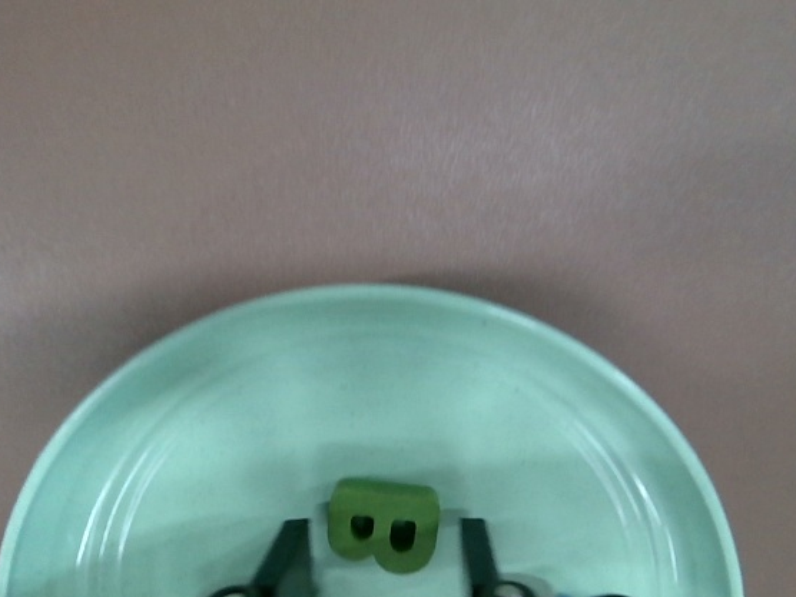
Prompt: How far laterally do the gripper fingers have to travel to be aligned with the green plate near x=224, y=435? A rough figure will do.
Response: 46 mm left

Prompt: up/down in my cam frame to face the green plate
Response: Up

